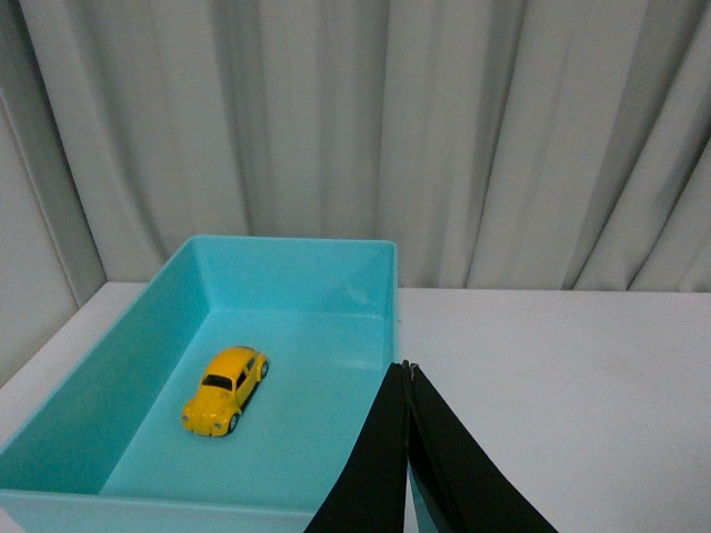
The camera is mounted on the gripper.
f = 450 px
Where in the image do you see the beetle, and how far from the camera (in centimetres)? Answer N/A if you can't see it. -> (226, 389), 39.2 centimeters
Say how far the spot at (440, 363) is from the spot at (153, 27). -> Approximately 45.5 centimeters.
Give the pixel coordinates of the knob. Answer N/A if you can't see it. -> N/A
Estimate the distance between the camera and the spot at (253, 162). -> Looks like 52.0 centimeters.
